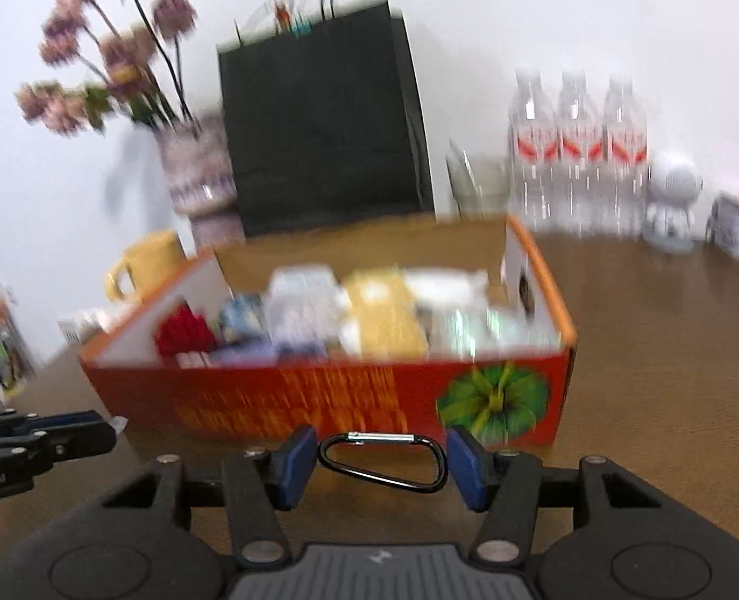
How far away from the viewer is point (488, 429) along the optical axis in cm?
19.8

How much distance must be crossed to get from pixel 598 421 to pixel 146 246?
0.63m

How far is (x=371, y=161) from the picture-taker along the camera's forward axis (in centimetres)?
45.6

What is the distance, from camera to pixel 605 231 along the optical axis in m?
0.49

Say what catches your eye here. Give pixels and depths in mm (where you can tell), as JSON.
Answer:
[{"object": "orange cardboard box", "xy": [328, 398], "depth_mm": 205}, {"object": "white figurine", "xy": [669, 199], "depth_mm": 406}, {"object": "black carabiner", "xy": [382, 463]}]

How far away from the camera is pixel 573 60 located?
416 mm

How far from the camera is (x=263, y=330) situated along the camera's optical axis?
344 mm

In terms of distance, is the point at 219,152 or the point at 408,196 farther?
the point at 219,152

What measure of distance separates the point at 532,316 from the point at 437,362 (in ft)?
0.37

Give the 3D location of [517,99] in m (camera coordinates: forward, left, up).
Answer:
(0.449, -0.187, 0.265)

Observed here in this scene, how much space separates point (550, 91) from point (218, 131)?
0.47 metres

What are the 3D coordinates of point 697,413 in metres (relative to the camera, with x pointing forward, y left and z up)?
(0.190, -0.217, -0.069)

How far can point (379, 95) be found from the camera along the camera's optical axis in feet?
1.36

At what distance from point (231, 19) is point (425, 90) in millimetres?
344

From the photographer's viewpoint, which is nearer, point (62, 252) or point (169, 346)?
point (169, 346)

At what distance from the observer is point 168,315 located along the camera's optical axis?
0.35 m

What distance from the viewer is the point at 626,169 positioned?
0.42 m

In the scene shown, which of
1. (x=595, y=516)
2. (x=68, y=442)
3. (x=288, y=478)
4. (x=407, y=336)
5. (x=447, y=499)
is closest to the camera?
(x=595, y=516)
